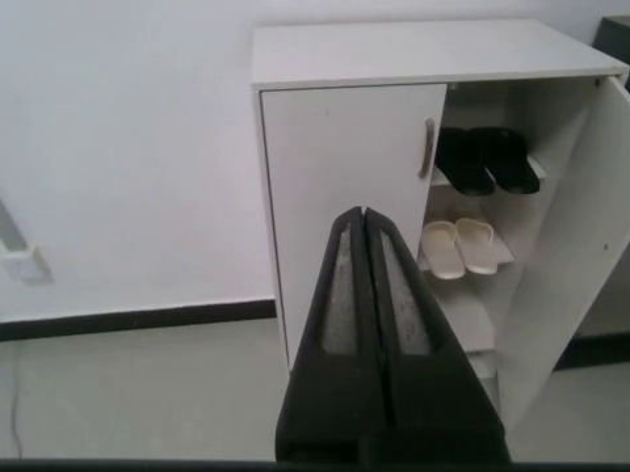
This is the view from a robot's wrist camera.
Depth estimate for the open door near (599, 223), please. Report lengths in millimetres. 709 millimetres
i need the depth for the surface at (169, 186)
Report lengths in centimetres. 103.7 centimetres
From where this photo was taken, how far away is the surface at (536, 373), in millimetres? 954 millimetres
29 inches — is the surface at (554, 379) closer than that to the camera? no
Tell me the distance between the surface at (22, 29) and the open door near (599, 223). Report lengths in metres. 1.079 metres
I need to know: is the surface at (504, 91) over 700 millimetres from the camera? yes
